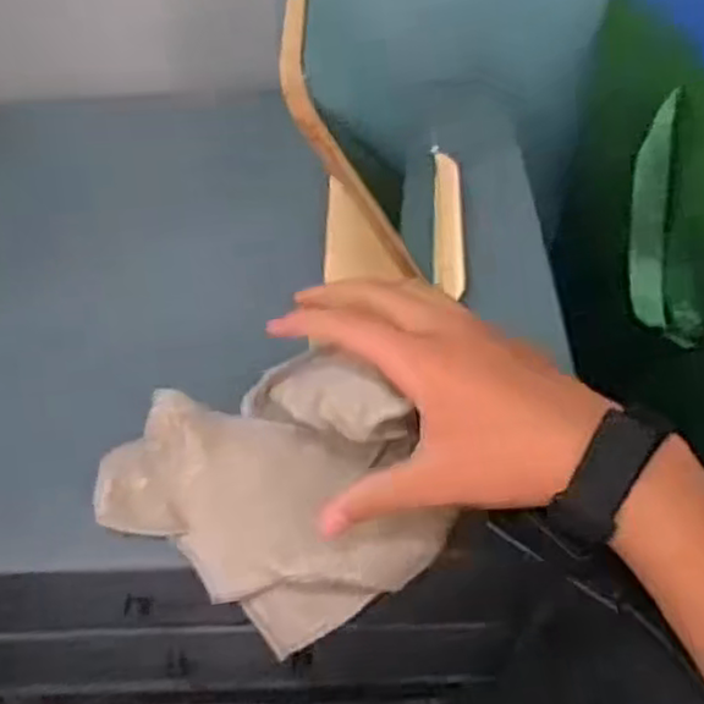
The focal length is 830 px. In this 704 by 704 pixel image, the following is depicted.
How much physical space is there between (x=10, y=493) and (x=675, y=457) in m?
0.411

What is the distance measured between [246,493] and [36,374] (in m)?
0.216

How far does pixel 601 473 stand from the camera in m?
0.359

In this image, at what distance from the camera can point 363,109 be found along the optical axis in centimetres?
66.6

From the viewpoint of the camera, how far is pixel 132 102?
64.1 centimetres

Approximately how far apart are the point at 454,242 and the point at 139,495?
10.84 inches

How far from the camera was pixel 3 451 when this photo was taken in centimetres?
55.1

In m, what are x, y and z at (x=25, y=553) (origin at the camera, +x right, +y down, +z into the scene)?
(-0.215, 0.131, 0.534)

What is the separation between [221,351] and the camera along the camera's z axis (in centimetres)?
65.1

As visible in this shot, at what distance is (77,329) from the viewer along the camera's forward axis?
1.995 ft

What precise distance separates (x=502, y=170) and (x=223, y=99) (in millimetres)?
232

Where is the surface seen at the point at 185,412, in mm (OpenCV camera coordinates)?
(-95, 34, 462)

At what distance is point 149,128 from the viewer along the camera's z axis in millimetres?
644

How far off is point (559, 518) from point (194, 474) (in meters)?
0.200

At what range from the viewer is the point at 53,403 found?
23.01 inches

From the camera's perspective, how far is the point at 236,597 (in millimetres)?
446

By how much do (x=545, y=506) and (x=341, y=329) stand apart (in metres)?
0.123

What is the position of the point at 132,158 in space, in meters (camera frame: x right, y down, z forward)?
(-0.172, -0.152, 0.637)
